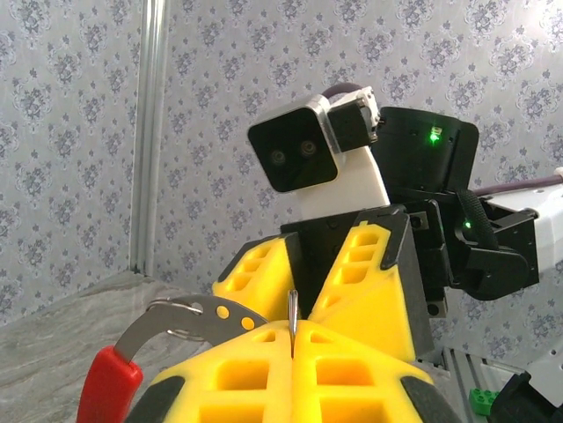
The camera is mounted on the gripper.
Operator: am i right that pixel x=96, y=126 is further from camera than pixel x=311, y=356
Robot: yes
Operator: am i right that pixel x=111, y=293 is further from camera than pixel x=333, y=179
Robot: yes
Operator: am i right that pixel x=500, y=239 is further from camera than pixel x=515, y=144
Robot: no
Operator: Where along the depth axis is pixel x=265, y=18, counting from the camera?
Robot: 0.698 m
